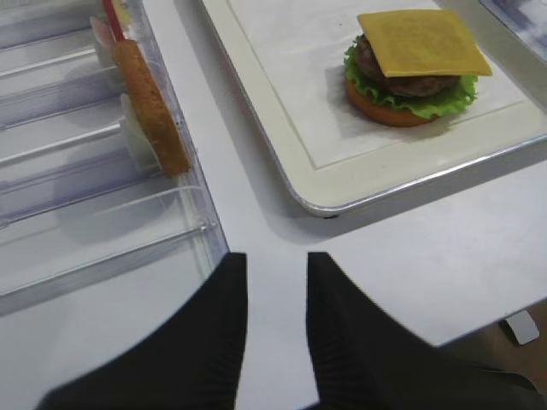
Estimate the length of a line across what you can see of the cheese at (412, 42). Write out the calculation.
True size ≈ 8.9 cm
Endpoints: (370, 43), (476, 42)
Apparent size = sqrt((476 - 370)^2 + (43 - 42)^2) = 106 px
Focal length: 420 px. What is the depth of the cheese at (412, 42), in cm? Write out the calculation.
Distance from the camera = focal length * true size / apparent size = 420 * 8.9 / 106 = 35.3 cm
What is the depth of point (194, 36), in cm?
42.7
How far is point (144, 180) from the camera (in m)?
0.333
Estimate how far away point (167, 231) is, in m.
0.308
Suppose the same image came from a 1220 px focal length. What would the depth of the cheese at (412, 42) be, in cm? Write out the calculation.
Distance from the camera = focal length * true size / apparent size = 1220 * 8.9 / 106 = 102.4 cm
